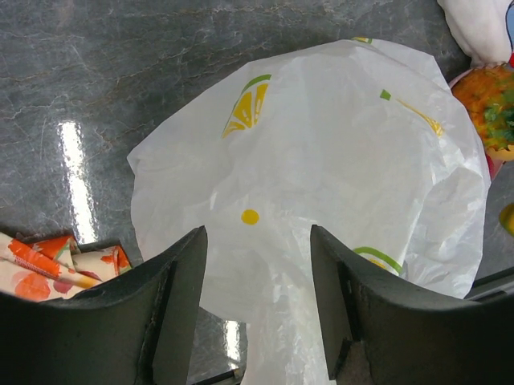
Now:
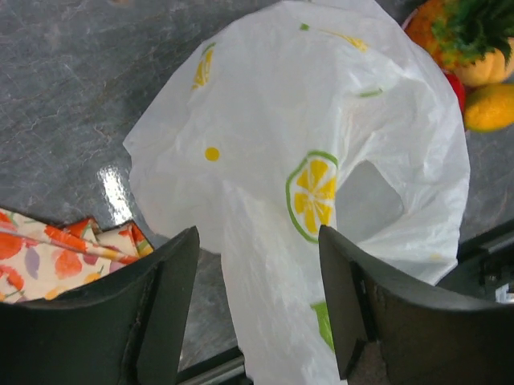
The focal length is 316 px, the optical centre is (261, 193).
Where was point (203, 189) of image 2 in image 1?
[237, 264]
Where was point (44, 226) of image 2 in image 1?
[9, 240]
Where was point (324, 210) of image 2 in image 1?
hidden
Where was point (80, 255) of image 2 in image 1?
[51, 281]
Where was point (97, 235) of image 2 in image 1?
[74, 256]
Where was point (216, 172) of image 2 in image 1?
[252, 241]
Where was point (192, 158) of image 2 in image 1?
[226, 219]
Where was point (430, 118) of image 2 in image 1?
[468, 206]
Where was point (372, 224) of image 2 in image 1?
hidden
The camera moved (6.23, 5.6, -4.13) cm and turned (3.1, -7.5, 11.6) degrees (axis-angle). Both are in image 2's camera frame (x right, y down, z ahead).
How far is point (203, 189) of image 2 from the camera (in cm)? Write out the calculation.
Same point in image 1: (237, 264)
Lens distortion: small
Without the rotation = (237, 264) rotated by (-3.1, 7.5, -11.6) degrees = (295, 281)
Disparity in x = 295 - 203 = 92 px
Pixels from centre = 295 - 261 = 34 px
Depth = (focal length · move right - pixels from centre · move ahead) / disparity = (316 · 6.23 - 34 · (-4.13)) / 92 = (1968.68 - (-140.42)) / 92 = 2109.1 / 92 = 22.9 cm
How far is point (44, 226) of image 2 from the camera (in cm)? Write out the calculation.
Same point in image 1: (9, 240)
Lens distortion: small
Without the rotation = (9, 240) rotated by (-3.1, 7.5, -11.6) degrees = (82, 295)
Disparity in y = 295 - 226 = 69 px
Pixels from centre = 295 - 193 = 102 px
Depth = (focal length · move down - pixels from centre · move ahead) / disparity = (316 · 5.6 - 102 · (-4.13)) / 69 = (1769.6 - (-421.26)) / 69 = 2190.86 / 69 = 31.8 cm
